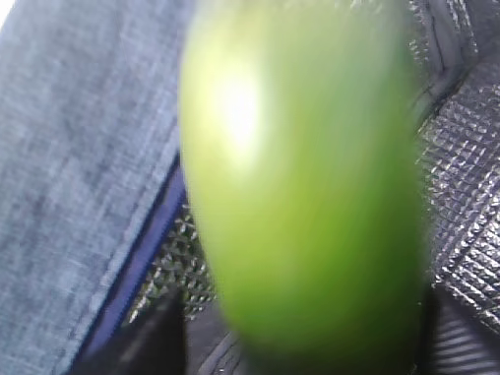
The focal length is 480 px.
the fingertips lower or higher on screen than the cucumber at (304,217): Lower.
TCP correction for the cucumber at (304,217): Right 0 cm, then up 4 cm.
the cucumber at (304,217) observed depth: 8 cm.
